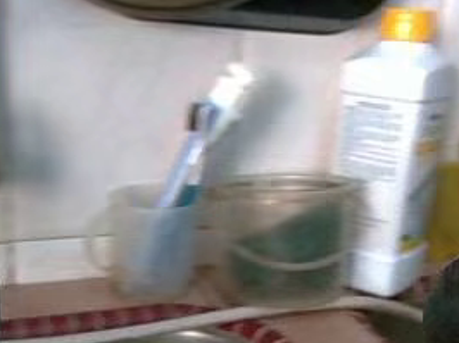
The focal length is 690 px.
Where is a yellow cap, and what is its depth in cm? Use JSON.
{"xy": [404, 23], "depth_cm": 52.6}
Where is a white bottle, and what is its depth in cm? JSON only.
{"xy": [399, 83], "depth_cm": 52.0}
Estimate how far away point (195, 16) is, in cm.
51.9
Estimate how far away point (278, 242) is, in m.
0.50
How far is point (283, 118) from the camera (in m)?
0.60
